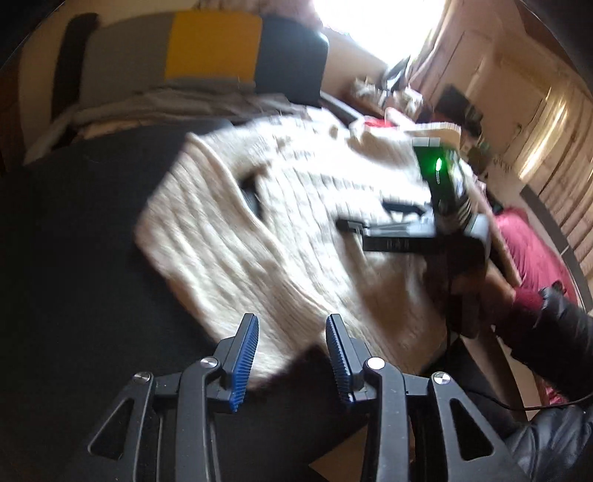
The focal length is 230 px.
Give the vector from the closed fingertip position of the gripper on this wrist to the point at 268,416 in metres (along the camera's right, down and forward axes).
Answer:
(-0.017, 0.086, 0.012)

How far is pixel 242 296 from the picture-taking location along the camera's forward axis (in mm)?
181

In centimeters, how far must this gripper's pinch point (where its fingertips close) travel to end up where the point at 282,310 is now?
5.0

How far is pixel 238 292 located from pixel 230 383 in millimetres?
116

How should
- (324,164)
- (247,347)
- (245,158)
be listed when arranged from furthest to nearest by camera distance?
1. (324,164)
2. (245,158)
3. (247,347)

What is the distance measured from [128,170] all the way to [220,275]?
234mm

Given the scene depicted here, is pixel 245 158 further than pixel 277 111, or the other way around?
pixel 277 111

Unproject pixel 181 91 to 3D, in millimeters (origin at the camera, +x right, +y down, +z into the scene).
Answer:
(-382, -573, 565)

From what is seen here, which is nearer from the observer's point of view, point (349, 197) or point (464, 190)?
point (464, 190)

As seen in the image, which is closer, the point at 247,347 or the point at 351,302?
the point at 247,347

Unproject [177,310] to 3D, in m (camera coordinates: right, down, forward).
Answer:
(-0.095, 0.044, 0.170)

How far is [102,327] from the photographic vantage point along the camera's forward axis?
131 millimetres

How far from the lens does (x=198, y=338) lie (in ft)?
0.533

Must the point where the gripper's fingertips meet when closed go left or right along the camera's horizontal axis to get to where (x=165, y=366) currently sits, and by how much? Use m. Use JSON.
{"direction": "left", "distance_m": 0.095}

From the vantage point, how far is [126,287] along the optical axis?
160 mm

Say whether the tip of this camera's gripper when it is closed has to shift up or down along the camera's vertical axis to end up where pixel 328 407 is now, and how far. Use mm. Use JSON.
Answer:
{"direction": "down", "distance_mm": 90}

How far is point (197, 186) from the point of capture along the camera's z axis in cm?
22.2

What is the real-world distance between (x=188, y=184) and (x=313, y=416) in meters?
0.254

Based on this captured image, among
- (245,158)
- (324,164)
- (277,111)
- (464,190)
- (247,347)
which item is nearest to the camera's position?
(247,347)

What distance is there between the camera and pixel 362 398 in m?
0.062

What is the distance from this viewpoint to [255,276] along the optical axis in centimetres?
18.9

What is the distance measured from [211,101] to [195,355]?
0.808m

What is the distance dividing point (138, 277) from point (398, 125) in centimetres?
65.7

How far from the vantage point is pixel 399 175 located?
1.344 ft

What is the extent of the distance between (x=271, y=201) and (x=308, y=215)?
0.146ft

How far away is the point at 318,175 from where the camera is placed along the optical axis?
1.007ft

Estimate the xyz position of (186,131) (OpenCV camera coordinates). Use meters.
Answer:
(-0.198, -0.239, 0.350)
